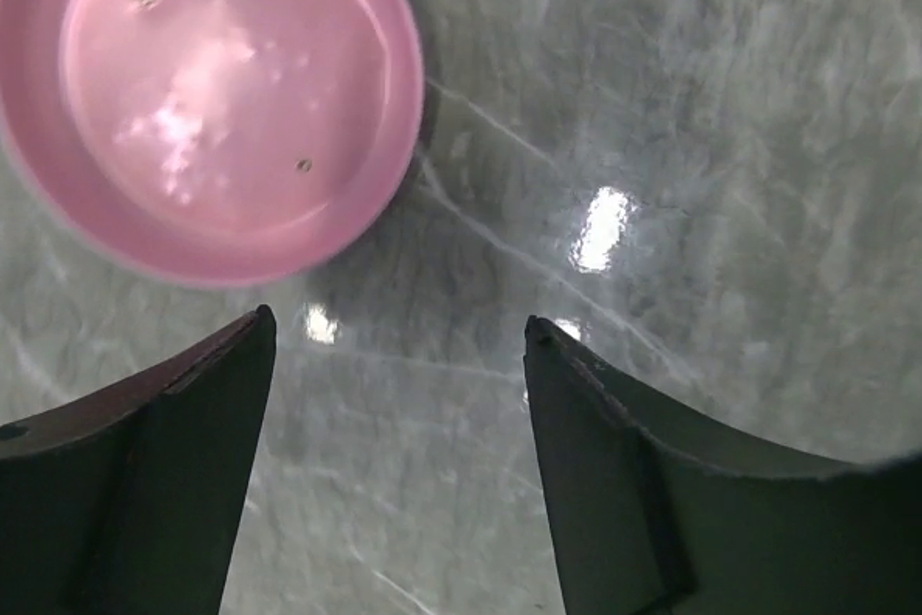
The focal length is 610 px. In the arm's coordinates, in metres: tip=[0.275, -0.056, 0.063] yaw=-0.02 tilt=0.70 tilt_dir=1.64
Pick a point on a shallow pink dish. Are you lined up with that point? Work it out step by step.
Shallow pink dish: pixel (202, 55)
Where the gripper would land, going straight down: (418, 282)
Gap right in the picture ≈ -0.064 m
Gap up in the picture ≈ 0.070 m
Picture right, in the arm's axes = (cos(yaw), sin(yaw)) = (cos(-0.02), sin(-0.02)) = (1.000, -0.020)
Picture up, in the arm's axes = (-sin(yaw), cos(yaw)) = (0.020, 1.000)
Move = gap right × picture right + gap up × picture up = -0.064 × (1.000, -0.020) + 0.070 × (0.020, 1.000) = (-0.063, 0.071) m
Goal = tip + move = (0.275, -0.056) + (-0.063, 0.071) = (0.212, 0.015) m
Length of the move = √((-0.063)² + 0.071²) = 0.095 m
Lined up (within 0.02 m)? 0.095 ≥ 0.02, so no
